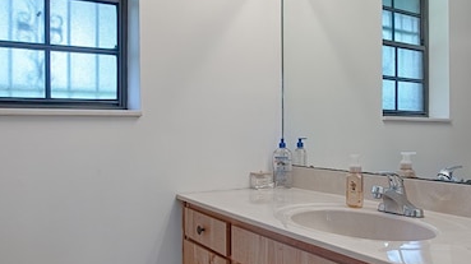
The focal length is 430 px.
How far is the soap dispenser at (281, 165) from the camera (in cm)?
201.2
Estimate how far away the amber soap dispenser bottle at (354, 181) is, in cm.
152.2
